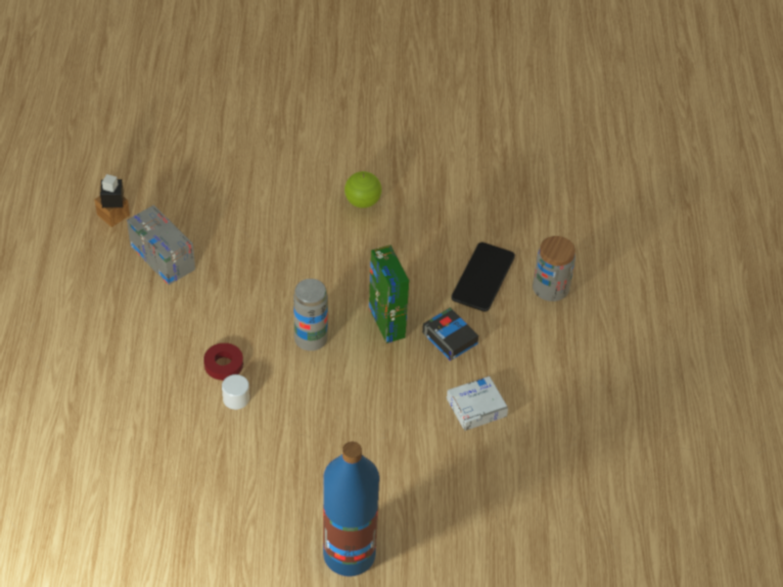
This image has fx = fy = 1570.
* **direct distance the box near <477, 403>–the spot at <361, 182> (feet):** 2
* **direct distance the spot at <512, 262>–the cylinder near <235, 391> (feet):** 2
* **direct distance the spot at <756, 112>–the spot at <481, 413> (feet):** 3
* **direct distance the spot at <489, 296>–the spot at <226, 531> (feet):** 2
* **the cylinder near <235, 391> depth estimate (feet):** 9
